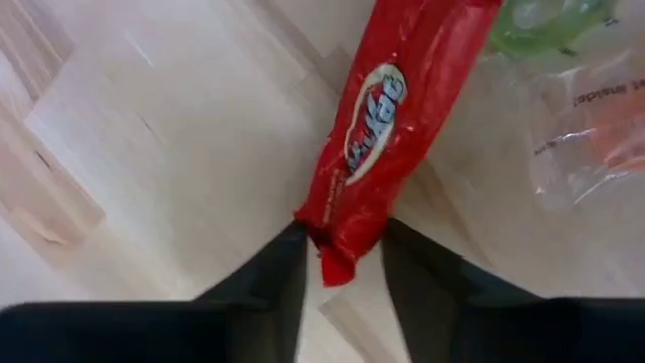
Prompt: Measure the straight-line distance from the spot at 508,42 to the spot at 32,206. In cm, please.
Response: Approximately 18.2 cm.

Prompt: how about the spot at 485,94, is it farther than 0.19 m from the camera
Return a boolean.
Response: false

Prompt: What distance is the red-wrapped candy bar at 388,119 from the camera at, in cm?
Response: The red-wrapped candy bar at 388,119 sits about 7.9 cm away.

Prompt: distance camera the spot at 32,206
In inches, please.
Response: It's roughly 5.3 in from the lens.

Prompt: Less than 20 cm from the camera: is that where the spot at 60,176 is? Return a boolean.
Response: true

